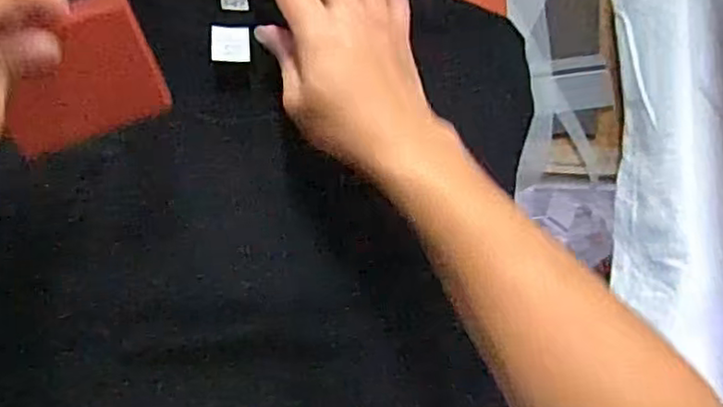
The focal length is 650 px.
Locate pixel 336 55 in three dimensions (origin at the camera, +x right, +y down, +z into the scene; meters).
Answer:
(-0.016, -0.086, 0.380)

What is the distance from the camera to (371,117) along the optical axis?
1.261 ft

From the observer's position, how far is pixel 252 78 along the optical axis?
46.3 centimetres

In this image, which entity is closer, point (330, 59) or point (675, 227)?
point (330, 59)

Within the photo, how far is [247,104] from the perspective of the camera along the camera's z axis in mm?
472

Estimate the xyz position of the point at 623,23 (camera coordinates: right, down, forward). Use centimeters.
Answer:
(23.3, -16.4, 63.1)

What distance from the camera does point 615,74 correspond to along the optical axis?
2.141 feet

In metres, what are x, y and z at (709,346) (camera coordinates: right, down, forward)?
(0.279, 0.116, 0.583)

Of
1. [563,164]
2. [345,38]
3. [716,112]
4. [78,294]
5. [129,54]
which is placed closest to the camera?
[129,54]

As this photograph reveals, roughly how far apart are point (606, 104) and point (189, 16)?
16.83 inches

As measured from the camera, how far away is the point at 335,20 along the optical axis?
384 millimetres

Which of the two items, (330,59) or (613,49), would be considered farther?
(613,49)

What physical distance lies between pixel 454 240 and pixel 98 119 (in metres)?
0.215

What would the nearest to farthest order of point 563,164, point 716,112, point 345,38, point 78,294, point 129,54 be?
1. point 129,54
2. point 345,38
3. point 78,294
4. point 716,112
5. point 563,164

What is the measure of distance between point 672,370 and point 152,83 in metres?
0.310

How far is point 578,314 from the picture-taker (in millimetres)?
357

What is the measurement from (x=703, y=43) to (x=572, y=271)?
307 mm

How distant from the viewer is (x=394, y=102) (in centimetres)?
38.3

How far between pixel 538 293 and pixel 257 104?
9.29 inches

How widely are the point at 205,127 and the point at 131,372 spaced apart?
186 millimetres

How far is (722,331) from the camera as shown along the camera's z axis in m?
0.574

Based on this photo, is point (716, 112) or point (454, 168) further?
point (716, 112)

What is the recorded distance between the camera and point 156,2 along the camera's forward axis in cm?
43.8
